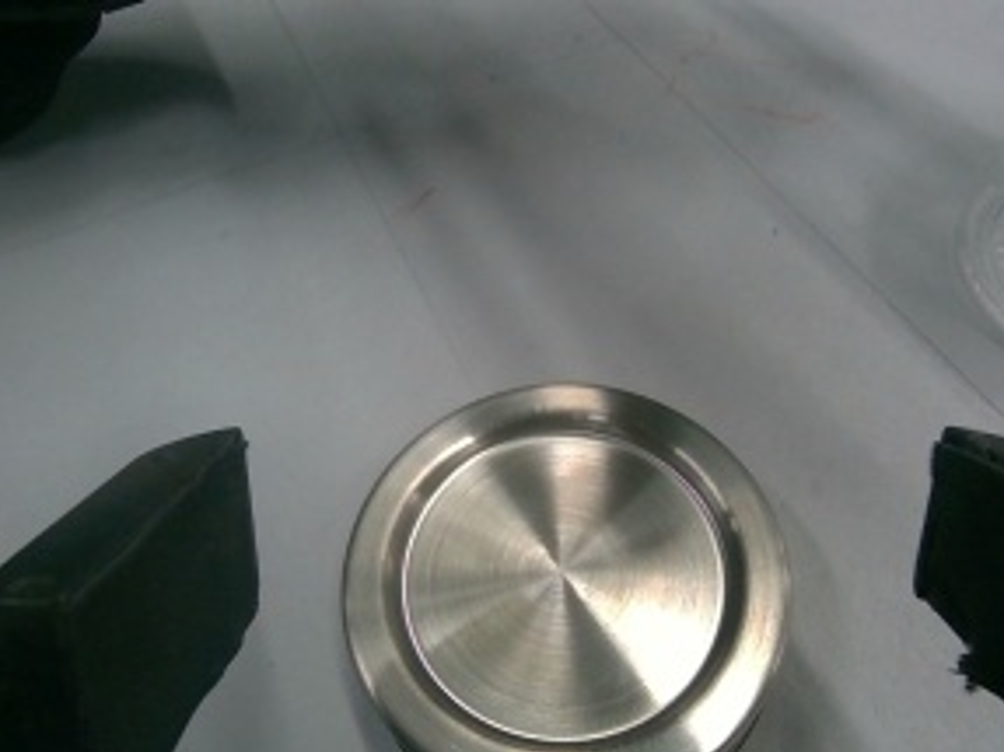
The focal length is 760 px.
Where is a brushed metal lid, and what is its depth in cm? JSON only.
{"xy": [564, 568], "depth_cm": 12.3}
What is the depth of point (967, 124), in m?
0.200
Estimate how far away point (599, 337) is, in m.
0.172
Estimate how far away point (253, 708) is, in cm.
13.4
